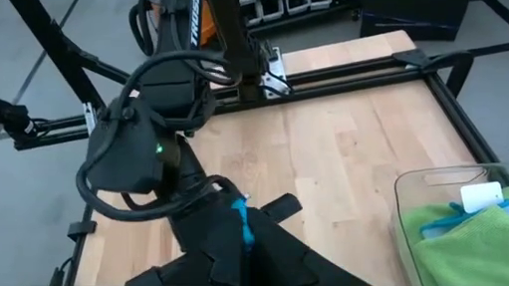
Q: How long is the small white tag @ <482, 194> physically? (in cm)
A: Along its longest axis, the small white tag @ <482, 194> measures 5.0 centimetres.
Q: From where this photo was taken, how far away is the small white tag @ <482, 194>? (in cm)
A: Looking through the camera, the small white tag @ <482, 194> is about 41.4 centimetres away.
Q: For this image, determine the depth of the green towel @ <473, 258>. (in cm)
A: From where the picture was taken, the green towel @ <473, 258> is about 37.6 centimetres away.
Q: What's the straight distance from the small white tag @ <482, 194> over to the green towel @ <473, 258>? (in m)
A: Measured point to point, the small white tag @ <482, 194> and the green towel @ <473, 258> are 0.092 metres apart.
